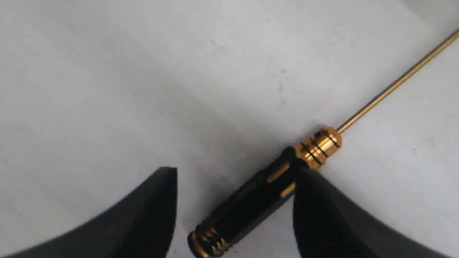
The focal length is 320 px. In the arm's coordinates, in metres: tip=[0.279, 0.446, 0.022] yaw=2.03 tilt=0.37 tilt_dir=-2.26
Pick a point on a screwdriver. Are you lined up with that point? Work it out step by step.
Screwdriver: at (266, 191)
Spot straight below the gripper: (246, 171)
Offset right in the picture ≈ 0.011 m
Offset up in the picture ≈ -0.005 m
Picture right, in the arm's axes = (cos(yaw), sin(yaw)) = (cos(2.03), sin(2.03)) = (-0.443, 0.896)
Picture up, in the arm's axes = (-sin(yaw), cos(yaw)) = (-0.896, -0.443)
Move = offset right * picture right + offset up * picture up = 0.011 * (-0.443, 0.896) + (-0.005) * (-0.896, -0.443) = (0.000, 0.012) m
Target = tip + move = (0.279, 0.446) + (0.000, 0.012) = (0.279, 0.458) m
Distance to move = sqrt(0.000^2 + 0.012^2) = 0.012 m
Lined up (within 0.02 m)? 0.012 < 0.02, so yes
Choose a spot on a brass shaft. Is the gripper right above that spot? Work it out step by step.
Brass shaft: at (349, 123)
Spot straight below the gripper: (246, 171)
Offset right in the picture ≈ 0.047 m
Offset up in the picture ≈ 0.026 m
Picture right, in the arm's axes = (cos(yaw), sin(yaw)) = (cos(2.03), sin(2.03)) = (-0.443, 0.896)
Picture up, in the arm's axes = (-sin(yaw), cos(yaw)) = (-0.896, -0.443)
Move = offset right * picture right + offset up * picture up = 0.047 * (-0.443, 0.896) + 0.026 * (-0.896, -0.443) = (-0.044, 0.031) m
Target = tip + move = (0.279, 0.446) + (-0.044, 0.031) = (0.235, 0.477) m
Distance to move = sqrt((-0.044)^2 + 0.031^2) = 0.054 m
Lined up (within 0.02 m)? 0.054 >= 0.02, so no
